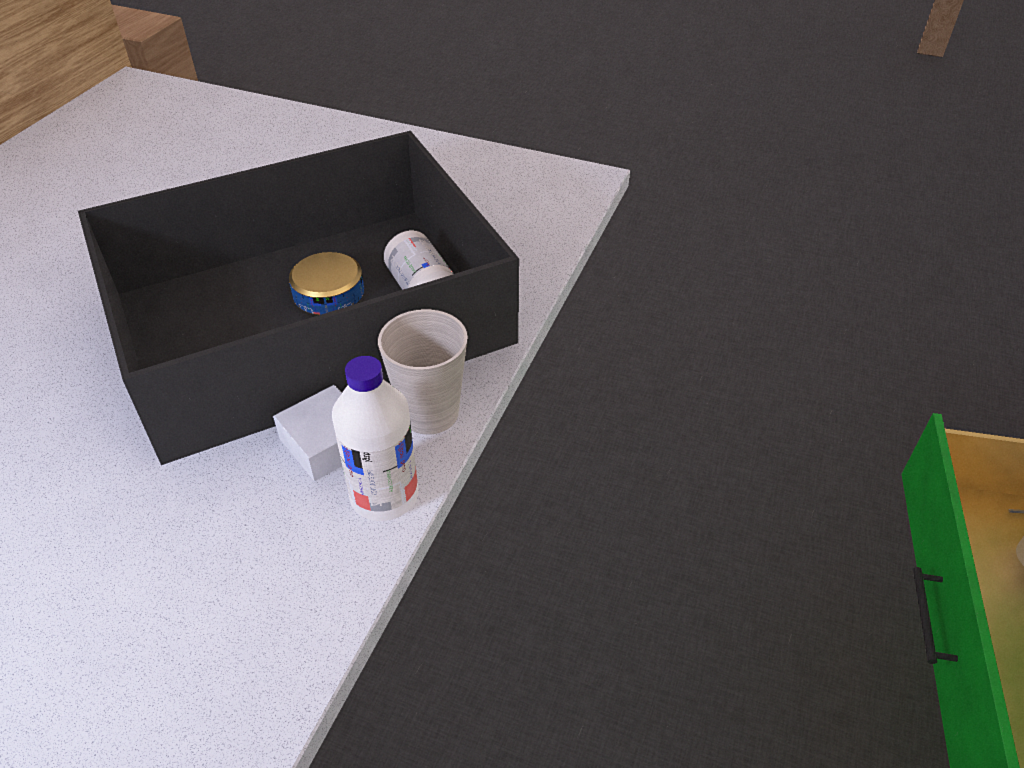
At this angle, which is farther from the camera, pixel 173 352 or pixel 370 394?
pixel 173 352

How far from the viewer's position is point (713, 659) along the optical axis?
145.5 centimetres

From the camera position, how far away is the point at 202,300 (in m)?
1.027

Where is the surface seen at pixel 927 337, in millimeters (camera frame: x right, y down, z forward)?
(989, -111, 2034)

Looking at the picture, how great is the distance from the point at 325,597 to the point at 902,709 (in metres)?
1.085

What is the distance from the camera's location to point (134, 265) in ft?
3.347

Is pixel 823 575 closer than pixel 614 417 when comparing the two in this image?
Yes

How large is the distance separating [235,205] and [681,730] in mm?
1036

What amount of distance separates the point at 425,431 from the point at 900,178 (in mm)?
2167

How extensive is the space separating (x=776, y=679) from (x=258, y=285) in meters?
1.045

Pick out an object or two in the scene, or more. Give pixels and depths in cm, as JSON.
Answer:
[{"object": "cup", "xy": [426, 349], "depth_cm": 88.3}, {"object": "can", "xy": [326, 282], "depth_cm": 99.6}]

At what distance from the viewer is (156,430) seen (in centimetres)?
82.0

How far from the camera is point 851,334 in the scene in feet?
6.695

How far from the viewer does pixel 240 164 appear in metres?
1.251

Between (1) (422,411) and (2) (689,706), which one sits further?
(2) (689,706)

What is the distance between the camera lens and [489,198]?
118.9 cm

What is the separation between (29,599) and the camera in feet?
2.442

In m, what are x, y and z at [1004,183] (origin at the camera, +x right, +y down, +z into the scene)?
(1.447, -0.589, 2.511)
